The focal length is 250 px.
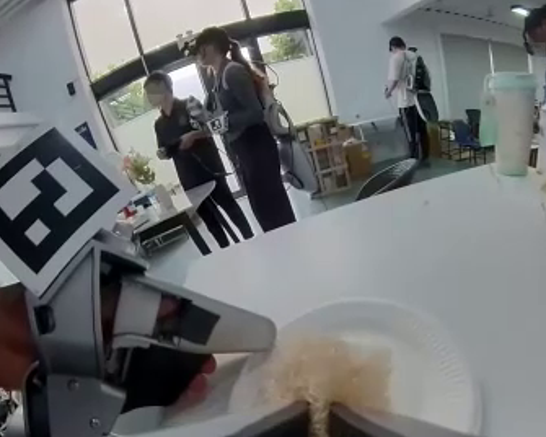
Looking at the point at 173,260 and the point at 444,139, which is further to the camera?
the point at 444,139

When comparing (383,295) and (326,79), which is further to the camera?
(326,79)

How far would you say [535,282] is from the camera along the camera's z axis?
13.3 centimetres

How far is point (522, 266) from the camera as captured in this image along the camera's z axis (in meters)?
0.155

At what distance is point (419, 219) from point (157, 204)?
132.2 cm

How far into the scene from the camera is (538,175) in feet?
0.886

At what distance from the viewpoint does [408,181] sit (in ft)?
2.655

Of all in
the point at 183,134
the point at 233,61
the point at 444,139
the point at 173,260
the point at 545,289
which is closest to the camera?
the point at 545,289

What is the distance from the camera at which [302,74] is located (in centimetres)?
403.9

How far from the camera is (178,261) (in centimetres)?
287.5

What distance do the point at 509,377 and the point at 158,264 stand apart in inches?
132.69

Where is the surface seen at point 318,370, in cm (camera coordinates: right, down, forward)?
(2.0, 7.1, 9.9)

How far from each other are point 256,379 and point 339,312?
84mm

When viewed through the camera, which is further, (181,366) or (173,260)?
(173,260)

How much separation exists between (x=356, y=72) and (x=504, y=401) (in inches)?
186.35

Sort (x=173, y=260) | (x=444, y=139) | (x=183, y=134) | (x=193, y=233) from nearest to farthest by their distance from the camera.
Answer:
1. (x=193, y=233)
2. (x=183, y=134)
3. (x=173, y=260)
4. (x=444, y=139)

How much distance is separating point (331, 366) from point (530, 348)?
0.465 ft

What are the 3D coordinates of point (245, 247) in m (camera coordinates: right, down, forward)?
(-0.044, 0.044, 0.389)

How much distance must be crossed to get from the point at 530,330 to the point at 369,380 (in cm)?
13.4

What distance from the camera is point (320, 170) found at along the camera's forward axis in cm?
314.4

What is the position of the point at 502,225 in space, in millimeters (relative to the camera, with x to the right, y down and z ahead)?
(272, -7, 222)

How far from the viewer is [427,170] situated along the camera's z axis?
3381 millimetres

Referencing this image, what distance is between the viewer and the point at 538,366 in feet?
0.257
